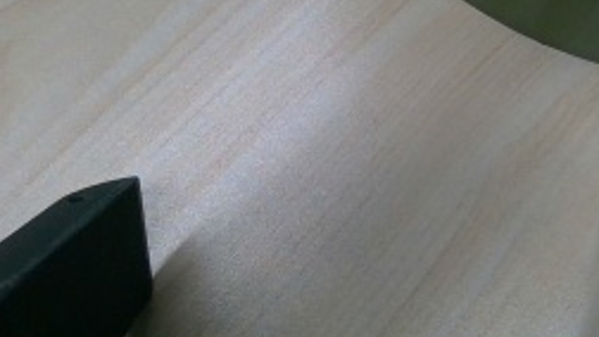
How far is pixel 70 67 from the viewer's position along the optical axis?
0.407 ft

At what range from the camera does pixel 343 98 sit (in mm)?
114

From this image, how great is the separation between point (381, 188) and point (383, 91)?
24 millimetres

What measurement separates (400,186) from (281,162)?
25 millimetres

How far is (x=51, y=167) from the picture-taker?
0.113 m

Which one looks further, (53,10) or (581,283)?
(53,10)

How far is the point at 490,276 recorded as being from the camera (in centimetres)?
9.4

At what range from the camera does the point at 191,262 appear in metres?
0.101

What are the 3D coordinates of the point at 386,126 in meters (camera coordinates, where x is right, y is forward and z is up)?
(0.019, 0.110, 0.009)

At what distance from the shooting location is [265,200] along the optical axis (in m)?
0.105

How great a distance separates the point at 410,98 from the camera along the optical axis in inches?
4.44

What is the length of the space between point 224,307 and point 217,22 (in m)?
0.068

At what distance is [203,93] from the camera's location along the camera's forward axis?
0.118m

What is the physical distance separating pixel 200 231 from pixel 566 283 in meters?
0.071

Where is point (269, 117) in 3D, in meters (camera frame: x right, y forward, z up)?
(-0.006, 0.114, 0.011)

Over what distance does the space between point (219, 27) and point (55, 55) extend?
3.9 centimetres

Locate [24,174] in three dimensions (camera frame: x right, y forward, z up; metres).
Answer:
(-0.057, 0.113, -0.001)

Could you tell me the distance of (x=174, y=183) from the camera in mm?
109

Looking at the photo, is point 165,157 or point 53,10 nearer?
point 165,157

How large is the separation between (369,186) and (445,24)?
0.047m
